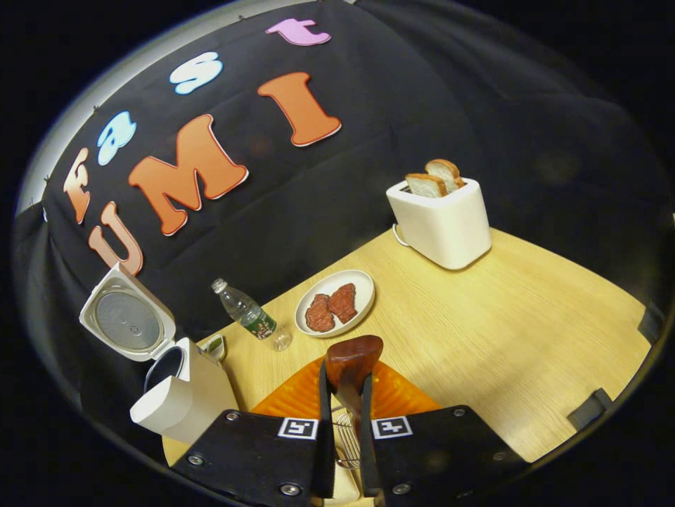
[request] Checking: how far is the wooden spoon at [351, 355] from my camera right now? Spell it out.
[reply] Nine centimetres.
[request] Straight-line distance, the white toaster at [442, 222] to the wooden table at [509, 338]? Spell it out.
[reply] Twenty-two centimetres.
[request] Can you measure the spot at [290, 412] to the wooden spoon at [351, 355]? Spell it out.
[reply] Four centimetres.
[request] What's the distance to the spot at [435, 117] from the camera position? Spell it out.
[reply] Fifty-eight centimetres.
